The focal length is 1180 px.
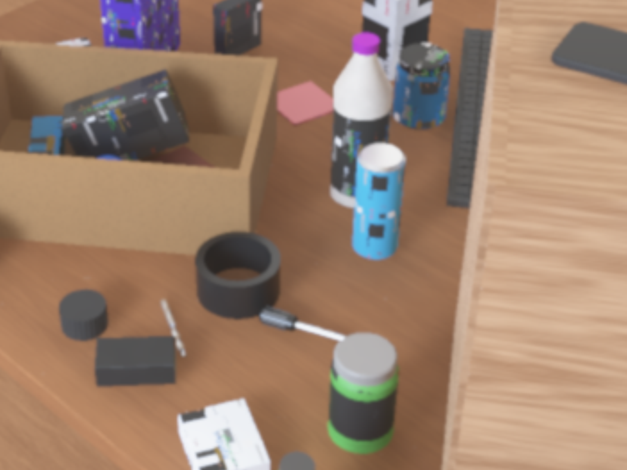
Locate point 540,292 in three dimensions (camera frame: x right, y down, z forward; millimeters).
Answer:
(160, 40, 855)

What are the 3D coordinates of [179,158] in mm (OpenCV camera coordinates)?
(-175, -100, 1526)

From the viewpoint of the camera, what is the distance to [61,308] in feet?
4.161

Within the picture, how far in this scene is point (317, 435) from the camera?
118.2 centimetres

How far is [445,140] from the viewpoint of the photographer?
1.586 metres

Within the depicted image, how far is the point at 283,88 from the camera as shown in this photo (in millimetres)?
1679

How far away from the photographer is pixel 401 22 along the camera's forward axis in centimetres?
164.7

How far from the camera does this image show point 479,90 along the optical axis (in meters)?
1.654

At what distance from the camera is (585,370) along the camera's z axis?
0.896 metres

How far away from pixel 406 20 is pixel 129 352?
0.685 m

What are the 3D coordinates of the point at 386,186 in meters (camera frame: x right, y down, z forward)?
(0.081, -0.054, 1.320)

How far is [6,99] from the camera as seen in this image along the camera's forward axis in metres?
1.566

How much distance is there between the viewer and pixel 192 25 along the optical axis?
1.815 meters
